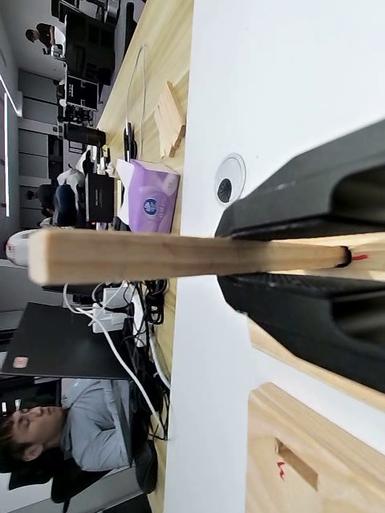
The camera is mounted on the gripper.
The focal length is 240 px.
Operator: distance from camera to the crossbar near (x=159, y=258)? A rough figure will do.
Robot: 70 mm
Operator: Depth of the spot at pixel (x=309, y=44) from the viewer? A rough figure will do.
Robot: 182 mm
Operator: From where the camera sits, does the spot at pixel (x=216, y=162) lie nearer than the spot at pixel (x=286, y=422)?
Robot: no
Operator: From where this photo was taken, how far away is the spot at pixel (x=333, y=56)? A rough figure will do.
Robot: 167 mm
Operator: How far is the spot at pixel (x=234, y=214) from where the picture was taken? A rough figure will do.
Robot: 79 mm
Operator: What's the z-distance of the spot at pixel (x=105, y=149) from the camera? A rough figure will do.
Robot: 1045 mm
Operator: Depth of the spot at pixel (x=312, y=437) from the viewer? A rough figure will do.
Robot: 155 mm
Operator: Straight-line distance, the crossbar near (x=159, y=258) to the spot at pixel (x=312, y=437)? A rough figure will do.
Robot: 164 mm
